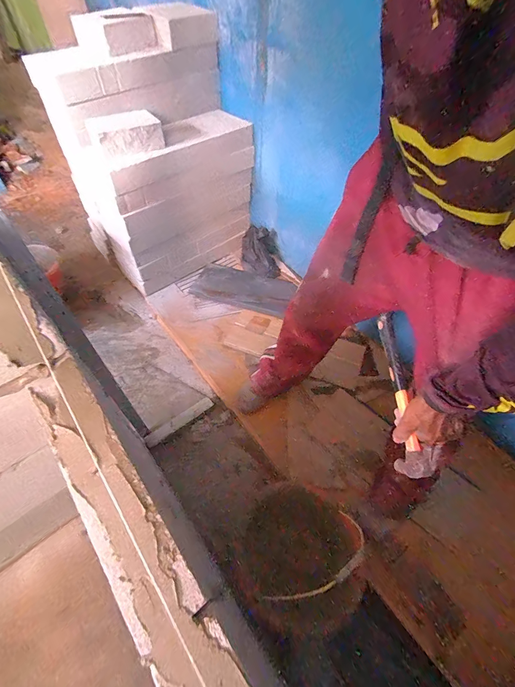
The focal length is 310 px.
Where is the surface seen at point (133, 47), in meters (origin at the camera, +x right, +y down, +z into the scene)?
(-0.391, -0.937, 0.997)

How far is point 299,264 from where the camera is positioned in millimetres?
1379

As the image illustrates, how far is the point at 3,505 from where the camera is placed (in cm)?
63.5

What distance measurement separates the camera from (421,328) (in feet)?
1.792

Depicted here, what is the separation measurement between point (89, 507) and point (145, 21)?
4.557 ft

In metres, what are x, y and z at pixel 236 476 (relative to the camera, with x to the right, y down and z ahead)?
(-0.062, 0.396, 0.935)

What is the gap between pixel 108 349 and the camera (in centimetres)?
121.3

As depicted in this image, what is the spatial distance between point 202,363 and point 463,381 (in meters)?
0.886

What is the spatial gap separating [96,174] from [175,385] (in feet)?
2.420

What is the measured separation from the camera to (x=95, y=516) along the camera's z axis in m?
0.378

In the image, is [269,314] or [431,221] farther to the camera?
[269,314]

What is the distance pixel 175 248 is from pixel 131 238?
0.207 metres

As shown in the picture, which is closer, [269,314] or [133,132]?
[133,132]

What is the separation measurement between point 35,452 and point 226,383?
0.626 meters

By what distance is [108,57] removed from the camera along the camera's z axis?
0.962 meters

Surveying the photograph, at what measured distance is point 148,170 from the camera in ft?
3.320

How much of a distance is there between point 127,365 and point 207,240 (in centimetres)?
62.8

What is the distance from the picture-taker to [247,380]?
1.135 metres

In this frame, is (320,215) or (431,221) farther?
(320,215)

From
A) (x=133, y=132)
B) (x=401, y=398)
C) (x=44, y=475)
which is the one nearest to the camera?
(x=401, y=398)

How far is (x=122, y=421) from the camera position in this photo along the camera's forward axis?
103.0cm

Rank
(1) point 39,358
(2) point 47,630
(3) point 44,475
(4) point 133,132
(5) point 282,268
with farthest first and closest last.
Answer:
(5) point 282,268 → (4) point 133,132 → (2) point 47,630 → (3) point 44,475 → (1) point 39,358

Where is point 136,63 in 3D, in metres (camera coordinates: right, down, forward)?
(-0.390, -0.904, 1.016)
